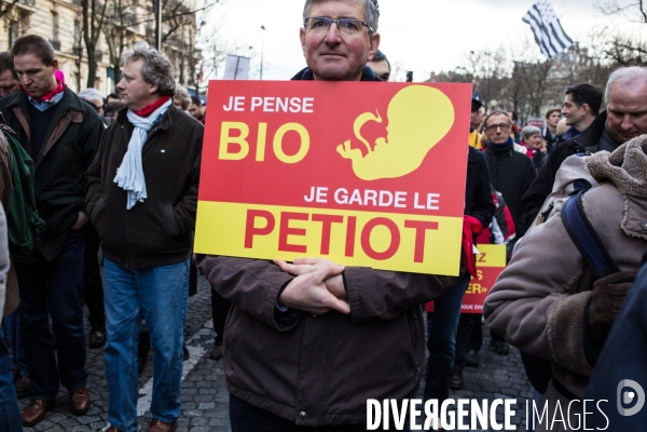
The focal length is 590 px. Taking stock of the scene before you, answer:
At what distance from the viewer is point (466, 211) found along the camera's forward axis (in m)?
4.26

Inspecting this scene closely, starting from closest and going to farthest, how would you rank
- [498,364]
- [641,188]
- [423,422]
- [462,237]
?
[641,188] < [462,237] < [423,422] < [498,364]

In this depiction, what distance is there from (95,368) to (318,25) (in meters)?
3.69

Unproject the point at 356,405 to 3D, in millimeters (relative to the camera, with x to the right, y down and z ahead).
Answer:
(102, 589, 1832)

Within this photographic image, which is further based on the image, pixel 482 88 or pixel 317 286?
pixel 482 88

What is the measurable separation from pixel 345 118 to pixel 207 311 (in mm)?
4743

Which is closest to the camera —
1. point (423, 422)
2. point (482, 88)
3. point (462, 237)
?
point (462, 237)

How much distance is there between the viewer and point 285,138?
1953mm

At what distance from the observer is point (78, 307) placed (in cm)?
389

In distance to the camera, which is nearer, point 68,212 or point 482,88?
point 68,212

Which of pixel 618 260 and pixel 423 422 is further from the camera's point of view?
pixel 423 422

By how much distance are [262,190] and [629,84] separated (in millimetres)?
1912

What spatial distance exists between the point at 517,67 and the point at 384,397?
43.4 meters

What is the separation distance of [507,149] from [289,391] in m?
4.43

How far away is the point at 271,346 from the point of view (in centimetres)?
188

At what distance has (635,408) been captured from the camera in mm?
824

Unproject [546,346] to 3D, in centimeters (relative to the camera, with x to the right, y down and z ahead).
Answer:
(64, 37, 168)

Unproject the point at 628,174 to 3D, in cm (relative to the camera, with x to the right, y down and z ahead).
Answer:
(85, -12, 164)

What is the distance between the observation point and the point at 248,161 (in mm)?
1969

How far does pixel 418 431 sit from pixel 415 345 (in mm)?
2172

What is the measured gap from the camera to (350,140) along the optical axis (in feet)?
6.23

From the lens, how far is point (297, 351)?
1.85 m

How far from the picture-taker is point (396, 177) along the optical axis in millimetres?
1876
